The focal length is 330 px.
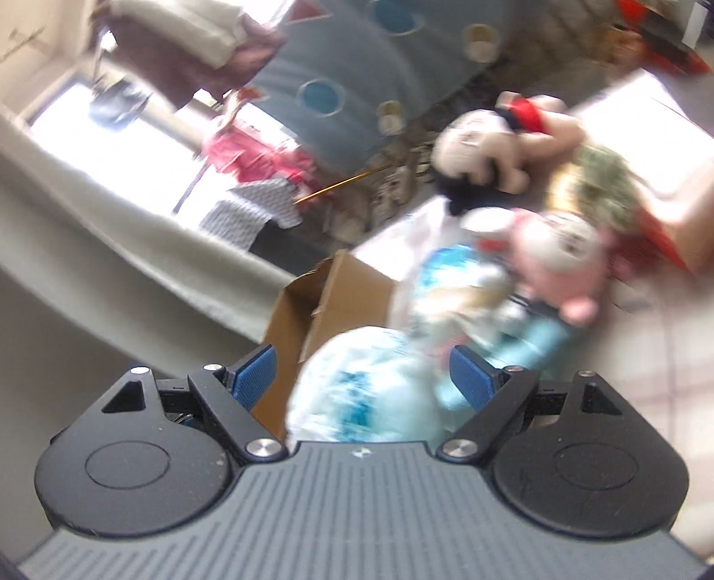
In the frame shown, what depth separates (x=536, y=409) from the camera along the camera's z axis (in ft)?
0.258

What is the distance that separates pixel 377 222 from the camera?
1864 mm

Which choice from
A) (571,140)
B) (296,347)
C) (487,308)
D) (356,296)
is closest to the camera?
(487,308)

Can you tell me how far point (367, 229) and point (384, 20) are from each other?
45.05 inches

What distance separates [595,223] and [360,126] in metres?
1.547

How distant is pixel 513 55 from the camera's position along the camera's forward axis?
3.740 feet

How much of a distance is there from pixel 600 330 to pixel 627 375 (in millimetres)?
57

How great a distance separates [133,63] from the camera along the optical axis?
78.5 centimetres

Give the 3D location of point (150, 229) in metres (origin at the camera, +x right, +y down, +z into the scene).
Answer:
(-0.731, -0.146, 0.985)

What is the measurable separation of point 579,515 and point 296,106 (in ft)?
6.000

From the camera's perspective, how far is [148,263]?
0.966 metres

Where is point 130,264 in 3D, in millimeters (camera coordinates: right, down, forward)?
(-782, -25, 932)

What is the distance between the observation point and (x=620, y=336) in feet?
0.797

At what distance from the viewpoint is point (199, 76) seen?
3.042 feet

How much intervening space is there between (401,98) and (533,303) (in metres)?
1.422

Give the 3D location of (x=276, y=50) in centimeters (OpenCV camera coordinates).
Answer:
(-34.5, -90.2, 110.8)

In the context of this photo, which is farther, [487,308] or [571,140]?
[571,140]

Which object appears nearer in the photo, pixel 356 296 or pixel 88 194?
pixel 356 296

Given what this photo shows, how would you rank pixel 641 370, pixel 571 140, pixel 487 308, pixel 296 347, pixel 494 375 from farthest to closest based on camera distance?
1. pixel 296 347
2. pixel 571 140
3. pixel 487 308
4. pixel 641 370
5. pixel 494 375

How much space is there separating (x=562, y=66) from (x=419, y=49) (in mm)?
658

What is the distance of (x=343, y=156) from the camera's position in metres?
1.816

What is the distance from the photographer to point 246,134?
1.856 meters

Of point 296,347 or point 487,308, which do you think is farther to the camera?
point 296,347
